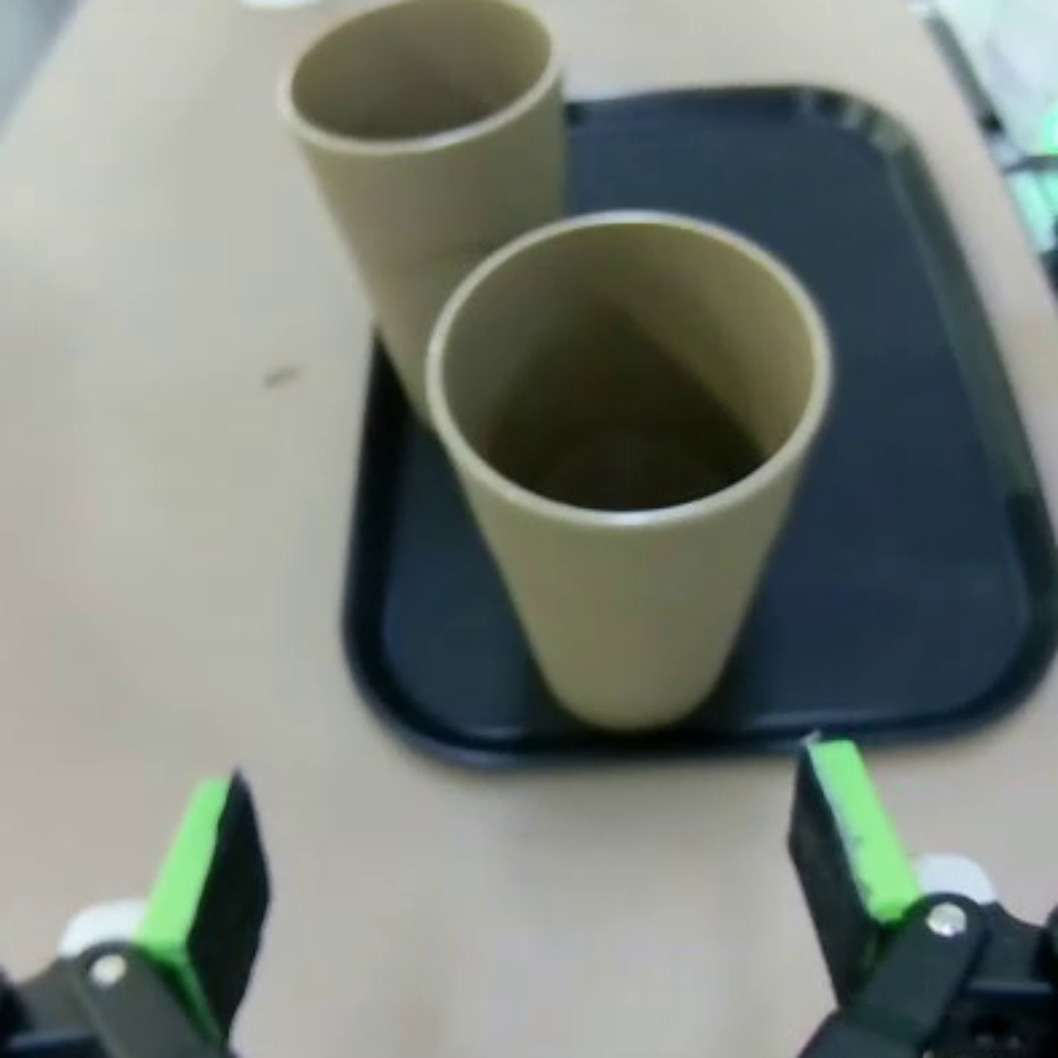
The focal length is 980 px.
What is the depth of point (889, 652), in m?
0.309
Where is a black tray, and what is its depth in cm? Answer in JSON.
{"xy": [908, 617], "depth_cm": 31.5}
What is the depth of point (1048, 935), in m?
0.077
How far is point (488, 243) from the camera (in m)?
0.284
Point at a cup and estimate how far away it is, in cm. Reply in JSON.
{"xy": [633, 364], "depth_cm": 26.8}
